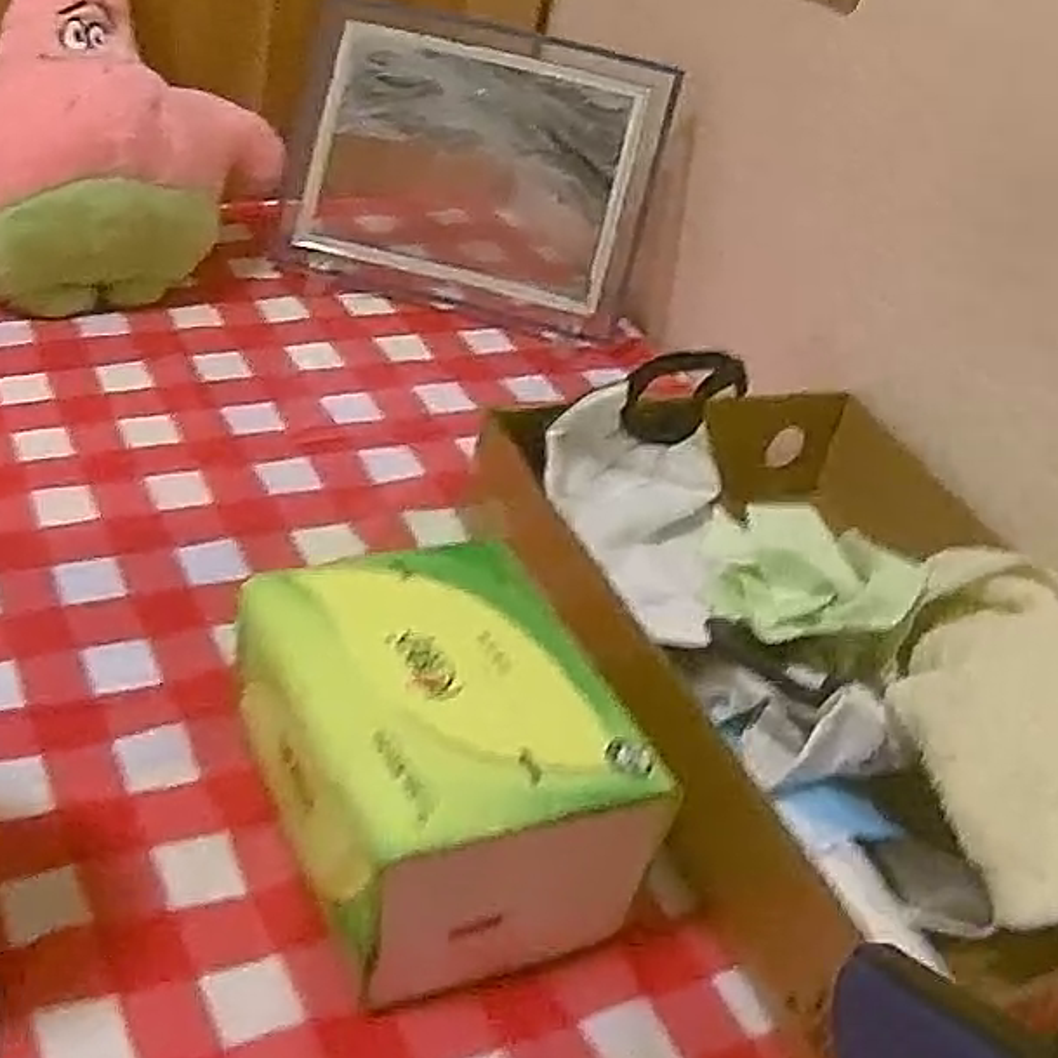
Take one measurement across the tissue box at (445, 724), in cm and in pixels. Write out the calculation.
True size ≈ 14.5 cm
Endpoints: (375, 555), (544, 959)
Apparent size = √((544 − 375)² + (959 − 555)²) = 438 px
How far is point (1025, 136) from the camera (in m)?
0.505
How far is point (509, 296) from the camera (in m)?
0.762
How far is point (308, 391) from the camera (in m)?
0.680
